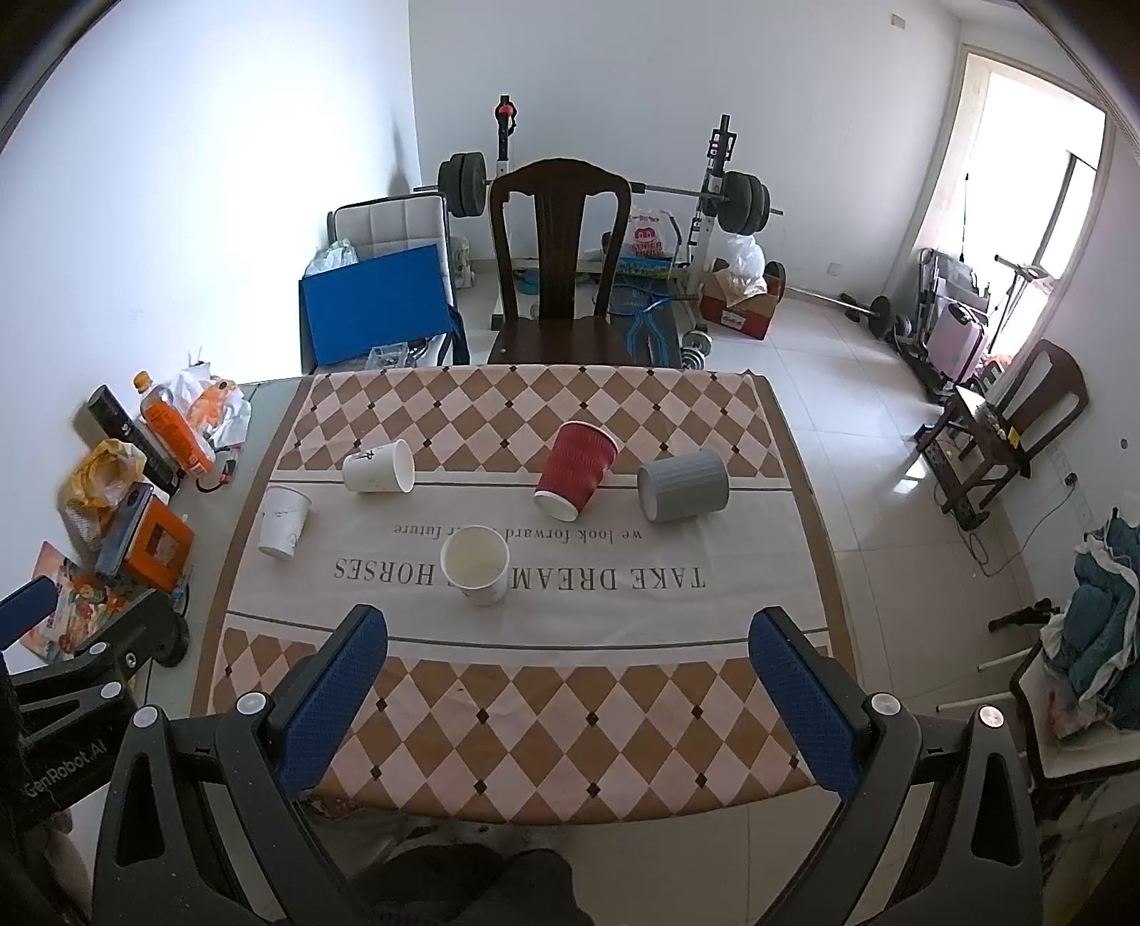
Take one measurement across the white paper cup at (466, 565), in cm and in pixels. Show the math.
Real size ≈ 7.8 cm
Endpoints: (440, 565), (509, 565)
Size in the image = 509 - 440 = 69 px
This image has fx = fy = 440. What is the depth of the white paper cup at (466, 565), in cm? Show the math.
Distance = focal length · real size / size in the image = 440 · 7.8 / 69 = 49.7 cm
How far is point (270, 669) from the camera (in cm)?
42.9
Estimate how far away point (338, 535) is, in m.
0.55
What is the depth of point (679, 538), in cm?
56.6
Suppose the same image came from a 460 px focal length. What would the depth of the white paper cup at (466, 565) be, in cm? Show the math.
Distance = focal length · real size / size in the image = 460 · 7.8 / 69 = 52.0 cm
